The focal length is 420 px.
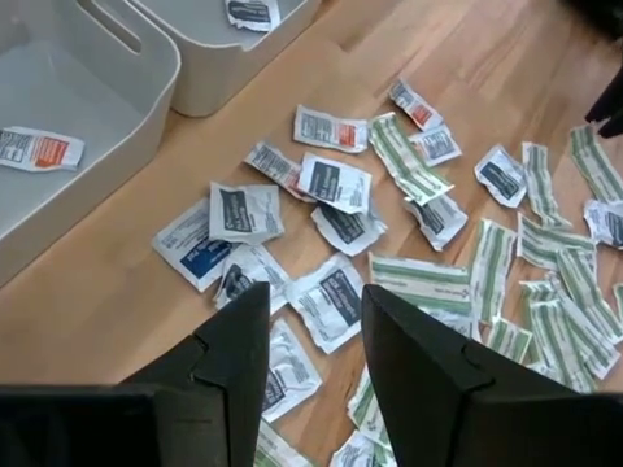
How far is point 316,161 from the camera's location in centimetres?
32.9

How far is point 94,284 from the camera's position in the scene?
245mm

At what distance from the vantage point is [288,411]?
0.255 m

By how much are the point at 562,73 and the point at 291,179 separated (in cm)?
37.2

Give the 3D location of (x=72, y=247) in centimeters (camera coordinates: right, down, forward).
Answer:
(-14.7, 0.8, 24.8)

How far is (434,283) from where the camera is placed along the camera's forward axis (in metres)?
0.325

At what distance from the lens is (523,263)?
1.190ft

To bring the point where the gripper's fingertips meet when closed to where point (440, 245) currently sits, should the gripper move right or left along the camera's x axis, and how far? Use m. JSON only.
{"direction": "right", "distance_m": 0.099}

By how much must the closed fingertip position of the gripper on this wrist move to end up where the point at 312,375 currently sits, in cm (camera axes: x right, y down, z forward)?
(-0.2, 7.1, 15.8)

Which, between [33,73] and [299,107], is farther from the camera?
[299,107]

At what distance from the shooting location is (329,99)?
14.21 inches

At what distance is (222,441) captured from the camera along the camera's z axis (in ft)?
0.179

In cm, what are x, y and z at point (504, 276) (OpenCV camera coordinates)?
(15.6, 3.5, 35.1)

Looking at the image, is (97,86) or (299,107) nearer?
(97,86)

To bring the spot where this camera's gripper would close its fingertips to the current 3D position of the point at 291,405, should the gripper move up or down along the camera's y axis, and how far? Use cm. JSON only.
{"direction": "down", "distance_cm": 8.6}

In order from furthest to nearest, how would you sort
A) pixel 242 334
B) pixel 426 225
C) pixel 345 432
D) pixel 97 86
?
1. pixel 426 225
2. pixel 97 86
3. pixel 345 432
4. pixel 242 334

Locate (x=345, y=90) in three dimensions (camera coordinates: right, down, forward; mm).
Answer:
(29, -125, 371)

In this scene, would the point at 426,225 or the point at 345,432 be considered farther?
the point at 426,225

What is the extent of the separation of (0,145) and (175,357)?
0.873ft

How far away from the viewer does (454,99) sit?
1.359 ft

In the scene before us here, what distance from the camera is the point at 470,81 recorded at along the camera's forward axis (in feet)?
1.417

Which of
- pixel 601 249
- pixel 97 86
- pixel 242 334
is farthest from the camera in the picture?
pixel 601 249

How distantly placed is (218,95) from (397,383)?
263 millimetres

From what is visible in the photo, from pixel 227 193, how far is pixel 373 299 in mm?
213

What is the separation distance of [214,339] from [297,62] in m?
0.337

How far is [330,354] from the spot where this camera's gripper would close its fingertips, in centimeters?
18.0

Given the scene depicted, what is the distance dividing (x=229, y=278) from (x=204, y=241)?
0.030 m
